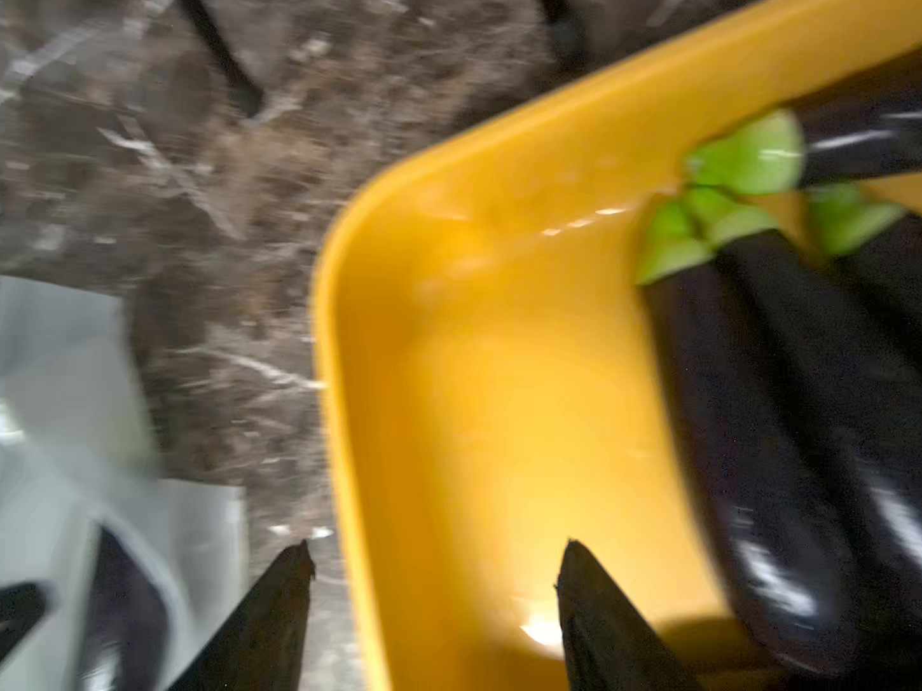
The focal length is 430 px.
If the dark eggplant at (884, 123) were pushed to the right in the image, would it end up nearer the photo's centre? Answer: no
The dark eggplant should sit in the middle of the final image. Adding canvas is not allowed, only trimming: which side, left or right? Answer: left
